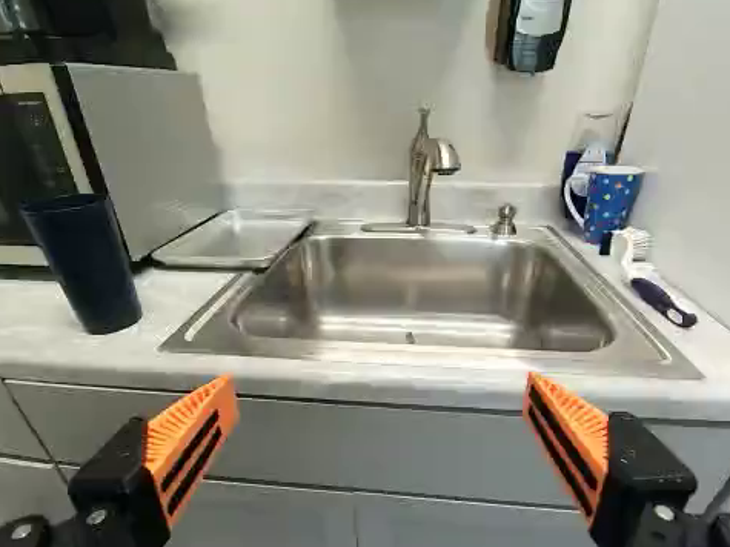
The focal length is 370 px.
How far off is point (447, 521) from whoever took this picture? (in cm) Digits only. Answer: 44.3
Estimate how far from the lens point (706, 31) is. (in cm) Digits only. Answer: 50.0
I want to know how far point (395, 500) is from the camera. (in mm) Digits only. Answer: 436
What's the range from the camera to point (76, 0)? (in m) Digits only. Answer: 0.568
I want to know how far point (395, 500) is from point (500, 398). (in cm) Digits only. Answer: 20.3
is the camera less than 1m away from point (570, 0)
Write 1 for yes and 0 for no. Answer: 1
